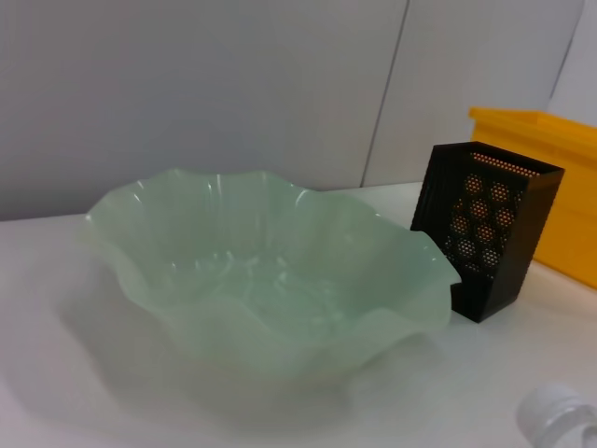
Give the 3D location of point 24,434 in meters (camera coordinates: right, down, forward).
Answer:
(-0.110, 0.086, 0.237)

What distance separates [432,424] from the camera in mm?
293

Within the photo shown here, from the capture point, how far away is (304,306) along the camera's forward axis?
37.5 cm

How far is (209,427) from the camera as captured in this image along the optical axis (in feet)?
0.854

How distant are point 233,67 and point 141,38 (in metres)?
0.087

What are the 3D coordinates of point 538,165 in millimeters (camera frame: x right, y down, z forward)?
(183, -45, 426)

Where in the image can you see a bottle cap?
[559, 414]

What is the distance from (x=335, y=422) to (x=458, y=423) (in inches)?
2.67

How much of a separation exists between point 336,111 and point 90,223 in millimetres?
329

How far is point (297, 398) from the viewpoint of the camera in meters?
0.291

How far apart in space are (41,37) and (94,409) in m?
0.253

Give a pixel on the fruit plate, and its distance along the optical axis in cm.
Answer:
(271,290), 38.5 cm

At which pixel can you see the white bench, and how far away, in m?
[37,271], 0.356 m

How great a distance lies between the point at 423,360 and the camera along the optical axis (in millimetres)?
346

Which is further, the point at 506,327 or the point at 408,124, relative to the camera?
the point at 408,124

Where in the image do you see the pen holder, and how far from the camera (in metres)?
(487, 229), 0.389 metres

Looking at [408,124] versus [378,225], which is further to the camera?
[408,124]

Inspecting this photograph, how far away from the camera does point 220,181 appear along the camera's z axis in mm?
409

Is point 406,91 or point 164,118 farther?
point 406,91

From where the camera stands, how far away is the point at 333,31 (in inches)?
21.34

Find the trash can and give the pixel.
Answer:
(563, 188)

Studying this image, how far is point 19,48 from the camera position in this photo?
373 millimetres
